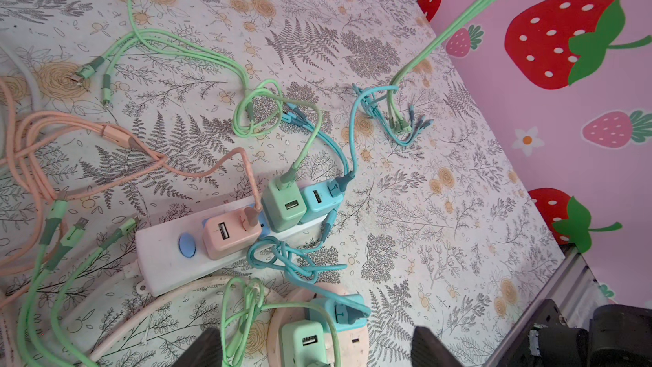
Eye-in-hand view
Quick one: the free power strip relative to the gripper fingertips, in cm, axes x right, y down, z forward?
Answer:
(-12.3, 1.1, 12.5)
